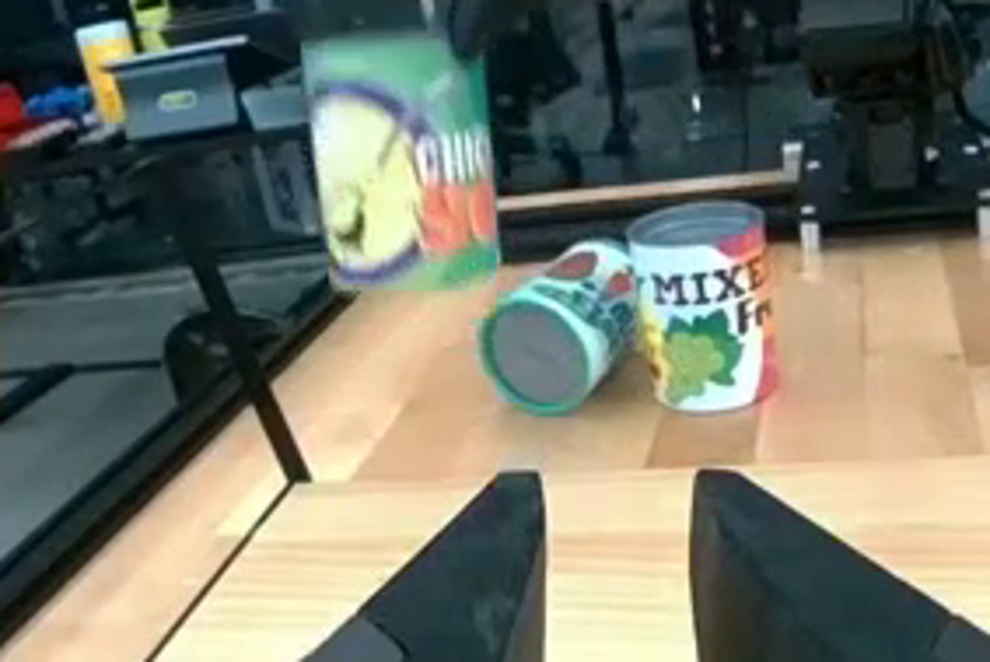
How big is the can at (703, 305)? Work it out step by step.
Real span ≈ 9.9 cm
Edges: (692, 204), (716, 413)
Apparent span = √((716 − 692)² + (413 − 204)²) = 210 px
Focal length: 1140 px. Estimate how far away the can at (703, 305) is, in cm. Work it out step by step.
Depth = focal length × real span / apparent span = 1140 × 9.9 / 210 = 53.7 cm
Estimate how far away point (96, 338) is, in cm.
354.3
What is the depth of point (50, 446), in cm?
290.9
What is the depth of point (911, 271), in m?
0.659
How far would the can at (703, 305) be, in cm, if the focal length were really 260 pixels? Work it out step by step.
Depth = focal length × real span / apparent span = 260 × 9.9 / 210 = 12.3 cm
